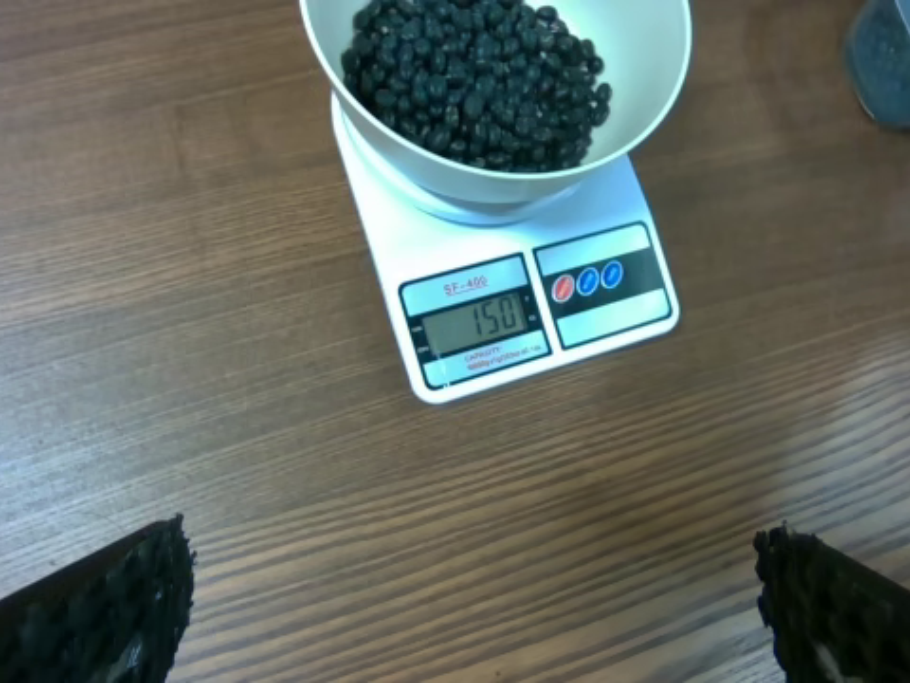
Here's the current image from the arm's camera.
Measure the gap from the fingertips to the scale at pixel (529, 285). Report lengths in inches. -> 9.2 inches away.
Which side of the fingers is the white bowl at pixel (637, 31) on, and how far over? Report lengths in inches. -> 2.8 inches to the right.
To get my fingers lined up with the display at pixel (461, 329), which way and how far do I move sideways? Report lengths in inches. -> Should be 0.6 inches to the left.
camera to the white bowl at pixel (637, 31) distance pls
Report lengths in inches. -> Around 11.8 inches.
